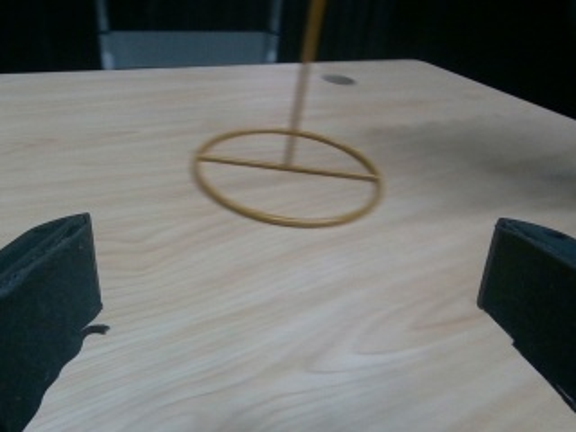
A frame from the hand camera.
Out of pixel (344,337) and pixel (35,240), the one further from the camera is pixel (344,337).
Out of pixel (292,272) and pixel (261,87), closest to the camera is pixel (292,272).
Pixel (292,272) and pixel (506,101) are 52.7 cm apart.
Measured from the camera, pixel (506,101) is 60.6 cm away.
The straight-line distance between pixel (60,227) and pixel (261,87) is 47.5 cm.
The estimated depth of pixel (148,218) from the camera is 25.9 cm.
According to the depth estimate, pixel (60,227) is 7.6 cm from the camera.
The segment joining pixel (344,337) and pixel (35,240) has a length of 16.5 cm.
